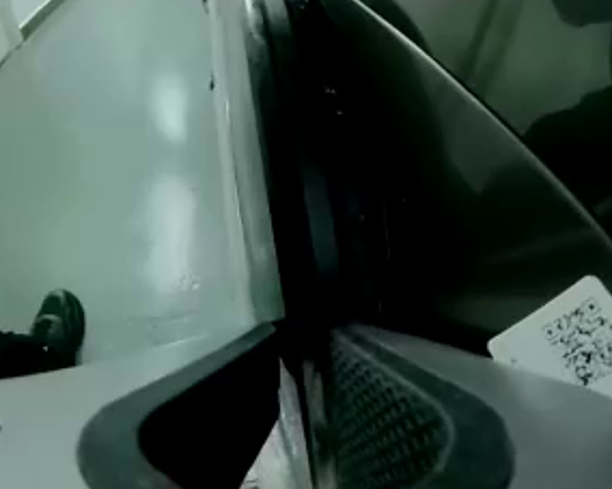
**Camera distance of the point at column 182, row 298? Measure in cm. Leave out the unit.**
84.5

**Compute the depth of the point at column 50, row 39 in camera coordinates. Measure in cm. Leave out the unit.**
135.6

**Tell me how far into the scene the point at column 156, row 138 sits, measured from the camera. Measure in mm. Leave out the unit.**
1101

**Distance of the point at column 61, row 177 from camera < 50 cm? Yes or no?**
No.

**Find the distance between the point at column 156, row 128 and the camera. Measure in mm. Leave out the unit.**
1128

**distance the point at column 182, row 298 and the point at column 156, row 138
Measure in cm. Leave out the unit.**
63.0

